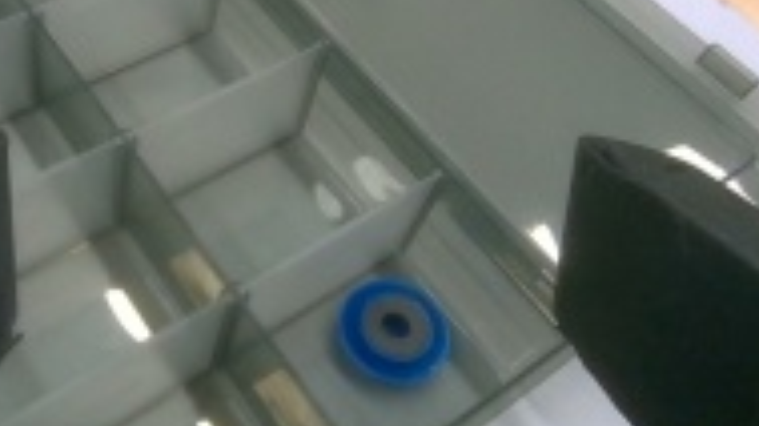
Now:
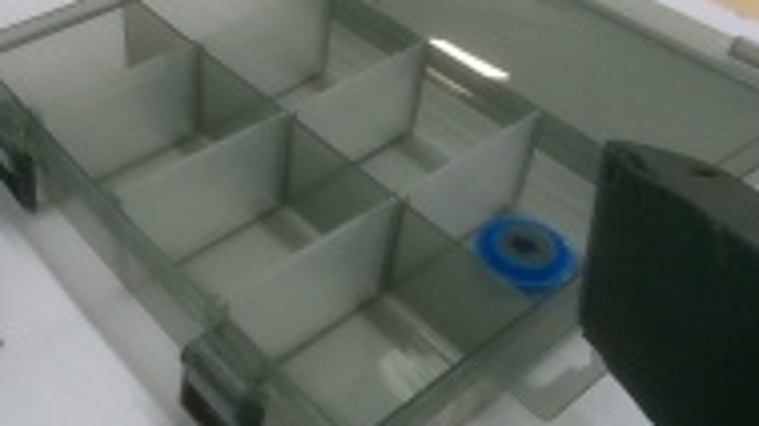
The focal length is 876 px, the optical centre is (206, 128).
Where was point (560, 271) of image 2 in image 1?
[434, 362]
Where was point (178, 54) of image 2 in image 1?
[8, 24]
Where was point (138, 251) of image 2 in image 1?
out of view
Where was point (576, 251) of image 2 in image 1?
[457, 328]
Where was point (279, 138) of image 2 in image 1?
[113, 166]
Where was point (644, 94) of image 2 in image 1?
[586, 105]
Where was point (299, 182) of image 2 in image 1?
[137, 214]
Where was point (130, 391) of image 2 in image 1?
out of view
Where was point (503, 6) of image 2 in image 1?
out of view
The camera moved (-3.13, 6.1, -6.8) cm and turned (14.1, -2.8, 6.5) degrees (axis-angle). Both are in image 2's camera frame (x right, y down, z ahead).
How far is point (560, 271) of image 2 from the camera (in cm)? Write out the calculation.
Match in image 1: (434, 362)
Lens distortion: small
Corrected for the turn = (434, 362) rotated by (-14.1, 2.8, -6.5) degrees = (548, 585)
Parallax in y = 585 − 271 = 314 px
Pixels from centre = 585 − 128 = 457 px
Depth = (focal length × move down − pixels from centre × move ahead) / parallax = (876 × 6.1 − 457 × (-6.8)) / 314 = (5343.6 − (-3107.6)) / 314 = 8451.2 / 314 = 26.9 cm
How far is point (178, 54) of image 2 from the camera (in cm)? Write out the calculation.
Match in image 1: (8, 24)
Lens distortion: small
Corrected for the turn = (8, 24) rotated by (-14.1, 2.8, -6.5) degrees = (54, 261)
Parallax in y = 261 − 54 = 207 px
Pixels from centre = 261 − 128 = 133 px
Depth = (focal length × move down − pixels from centre × move ahead) / parallax = (876 × 6.1 − 133 × (-6.8)) / 207 = (5343.6 − (-904.4)) / 207 = 6248 / 207 = 30.2 cm
